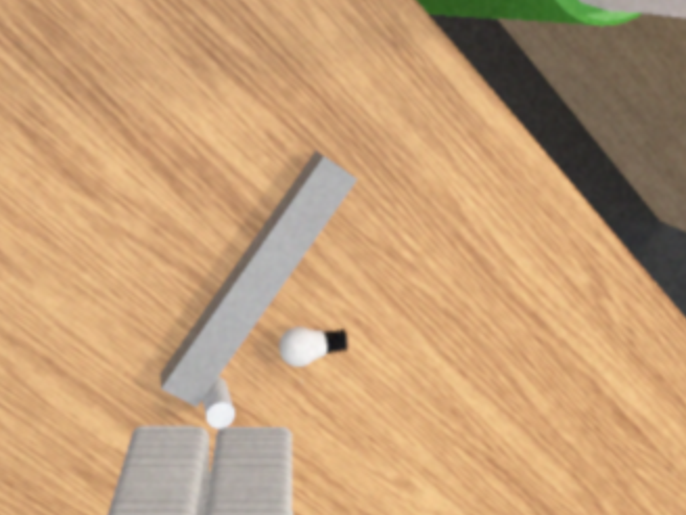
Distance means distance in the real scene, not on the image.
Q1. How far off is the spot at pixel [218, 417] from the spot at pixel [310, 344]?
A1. 6.5 cm

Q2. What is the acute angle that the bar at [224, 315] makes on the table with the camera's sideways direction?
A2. 53 deg

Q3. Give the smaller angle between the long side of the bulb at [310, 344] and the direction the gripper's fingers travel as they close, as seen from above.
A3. 3 deg

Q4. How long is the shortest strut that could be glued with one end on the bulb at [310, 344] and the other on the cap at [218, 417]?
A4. 3.7 cm

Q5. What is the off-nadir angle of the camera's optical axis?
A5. 25 deg

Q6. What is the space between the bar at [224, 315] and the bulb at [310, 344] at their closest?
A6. 2.2 cm

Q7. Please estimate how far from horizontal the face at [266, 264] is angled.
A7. 1 deg

